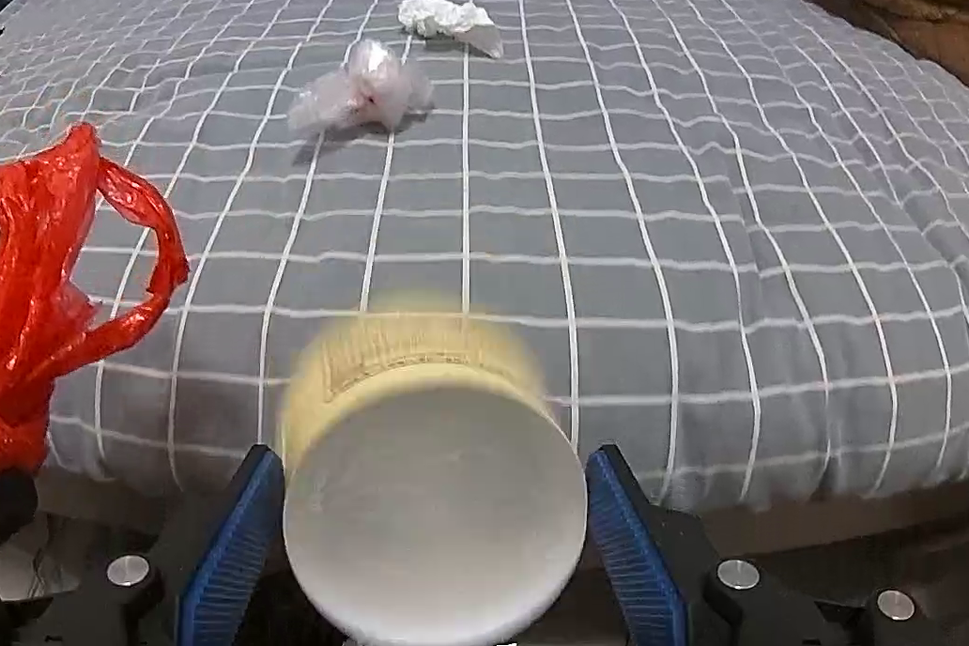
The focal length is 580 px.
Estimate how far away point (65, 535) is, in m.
0.703
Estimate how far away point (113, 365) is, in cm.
27.4
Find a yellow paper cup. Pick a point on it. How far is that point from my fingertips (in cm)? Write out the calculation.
Where the fingertips would meet: pixel (444, 474), depth ≈ 12.9 cm
Yellow paper cup: pixel (433, 480), depth ≈ 9.5 cm
Ahead = object depth - fingertip depth = 9.5 - 12.9 = -3.4 cm
Right of the fingertips ≈ -0.2 cm
Down from the fingertips ≈ -0.9 cm
Straight-line distance = sqrt(ahead^2 + right^2 + down^2) = sqrt((-3.4)^2 + (-0.2)^2 + (-0.9)^2) = 3.5 cm
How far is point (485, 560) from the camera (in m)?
0.093
